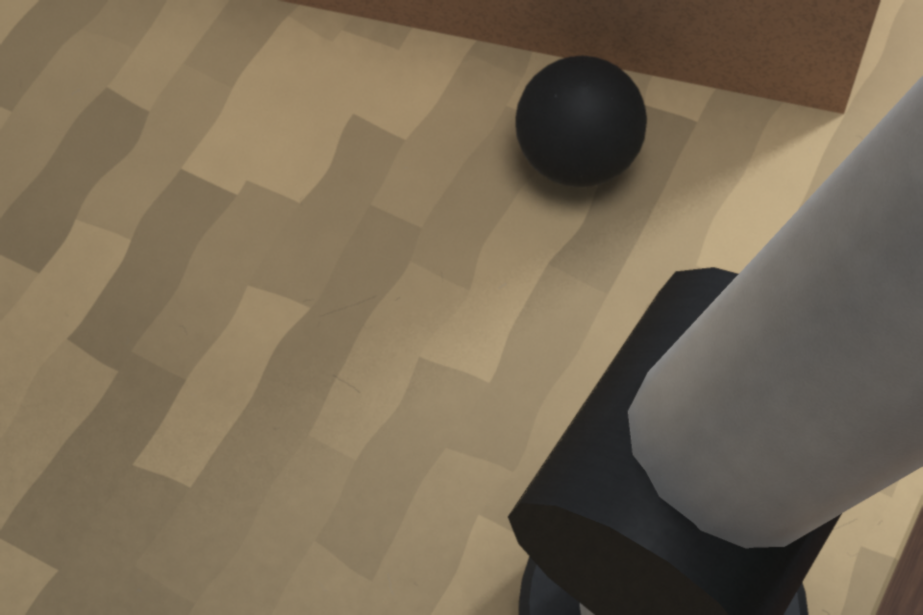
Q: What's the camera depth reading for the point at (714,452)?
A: ~426 millimeters
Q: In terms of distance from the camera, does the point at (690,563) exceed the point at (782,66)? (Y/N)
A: N
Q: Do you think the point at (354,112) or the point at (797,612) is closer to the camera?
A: the point at (797,612)
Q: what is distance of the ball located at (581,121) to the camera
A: ~721 millimeters
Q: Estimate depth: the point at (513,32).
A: ~792 millimeters
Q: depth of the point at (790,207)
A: ~761 millimeters
